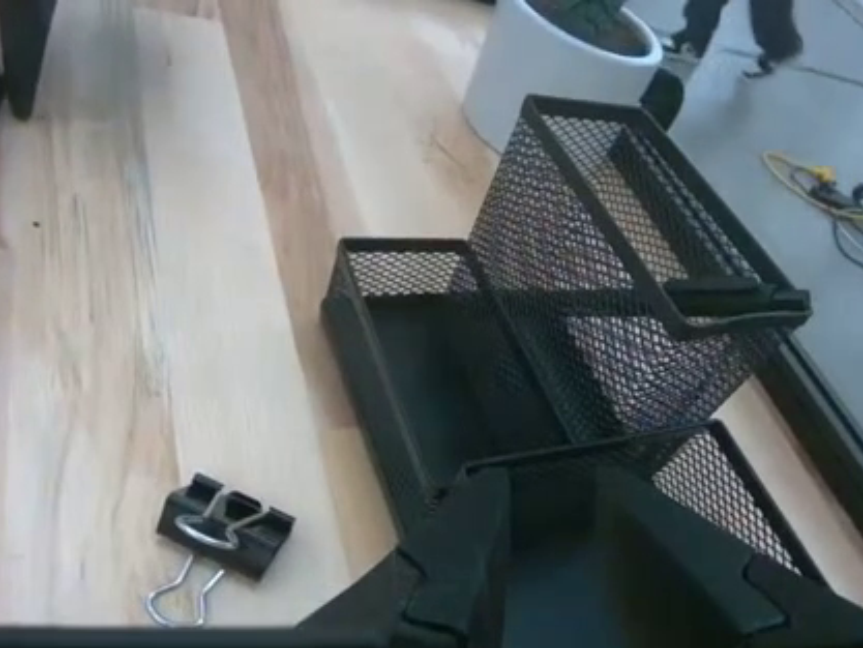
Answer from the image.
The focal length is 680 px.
depth to the black clip: 18.5 cm
the black clip horizontal offset from tool tip: Left: 8.7 cm
